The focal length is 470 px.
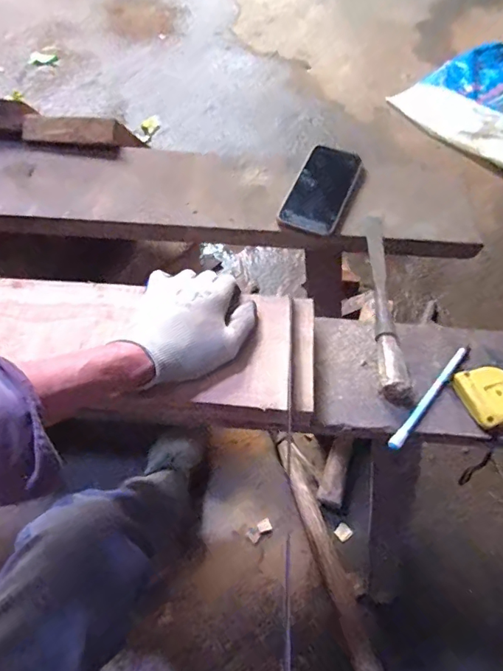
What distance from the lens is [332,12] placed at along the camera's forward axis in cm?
198.0

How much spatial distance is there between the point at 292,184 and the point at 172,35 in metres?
1.579

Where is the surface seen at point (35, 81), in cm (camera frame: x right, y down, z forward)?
(-78.0, -91.5, 170.7)

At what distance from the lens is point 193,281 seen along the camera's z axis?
489mm

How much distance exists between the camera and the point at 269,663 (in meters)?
0.741

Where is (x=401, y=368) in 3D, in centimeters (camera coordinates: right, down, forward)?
(15.3, 3.4, 48.5)

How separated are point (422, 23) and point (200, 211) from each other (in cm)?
182.8

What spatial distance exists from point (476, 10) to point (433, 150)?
0.906 m

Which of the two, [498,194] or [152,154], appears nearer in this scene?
[152,154]

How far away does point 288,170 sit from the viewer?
677 millimetres

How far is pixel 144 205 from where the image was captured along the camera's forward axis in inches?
25.00

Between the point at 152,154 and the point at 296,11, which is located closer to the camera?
the point at 152,154

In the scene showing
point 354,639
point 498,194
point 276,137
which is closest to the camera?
point 354,639

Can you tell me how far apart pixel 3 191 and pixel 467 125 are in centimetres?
133.0

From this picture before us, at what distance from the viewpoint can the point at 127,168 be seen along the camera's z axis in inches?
26.10

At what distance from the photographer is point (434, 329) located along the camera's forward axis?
53.2 cm

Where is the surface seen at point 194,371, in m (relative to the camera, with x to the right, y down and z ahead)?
(-0.052, 0.033, 0.434)

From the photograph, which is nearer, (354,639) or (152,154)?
(152,154)

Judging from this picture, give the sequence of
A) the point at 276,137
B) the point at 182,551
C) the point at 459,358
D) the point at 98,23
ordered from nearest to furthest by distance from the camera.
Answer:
1. the point at 459,358
2. the point at 182,551
3. the point at 276,137
4. the point at 98,23

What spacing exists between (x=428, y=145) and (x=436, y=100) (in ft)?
0.647

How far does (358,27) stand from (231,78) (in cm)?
61.5

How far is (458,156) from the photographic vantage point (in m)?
1.405

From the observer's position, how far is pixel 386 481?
2.865ft
